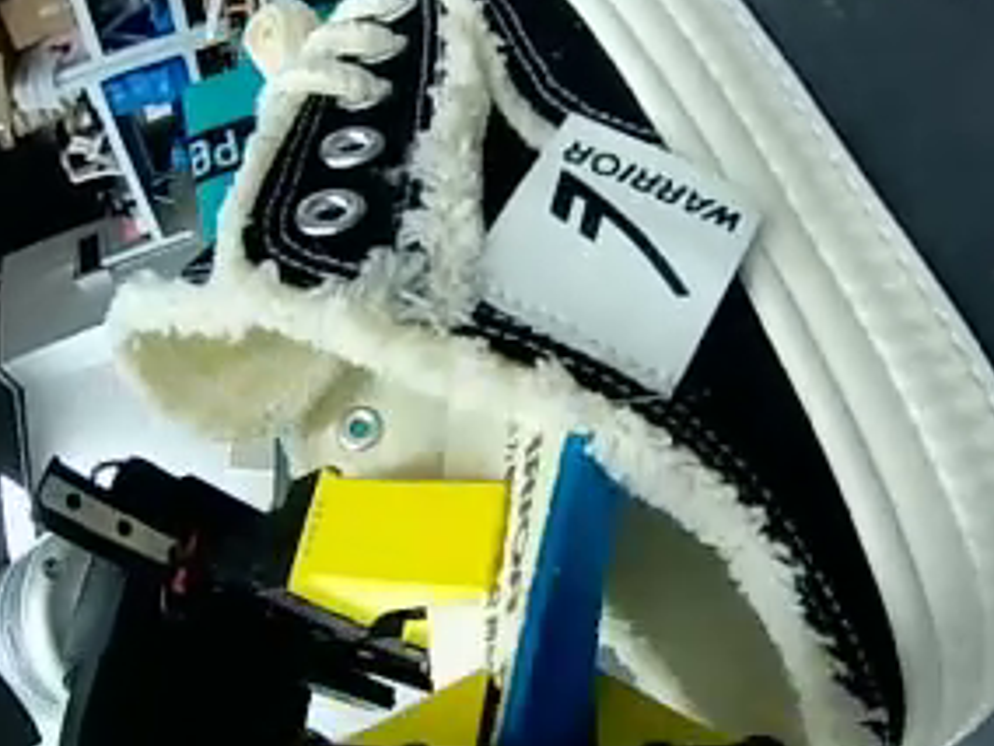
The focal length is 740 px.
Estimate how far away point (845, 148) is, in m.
0.12
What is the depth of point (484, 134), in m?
0.12
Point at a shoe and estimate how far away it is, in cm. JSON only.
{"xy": [526, 148], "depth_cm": 11.9}
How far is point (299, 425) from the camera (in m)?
0.16
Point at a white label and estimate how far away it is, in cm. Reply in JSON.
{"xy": [621, 243], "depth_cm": 10.2}
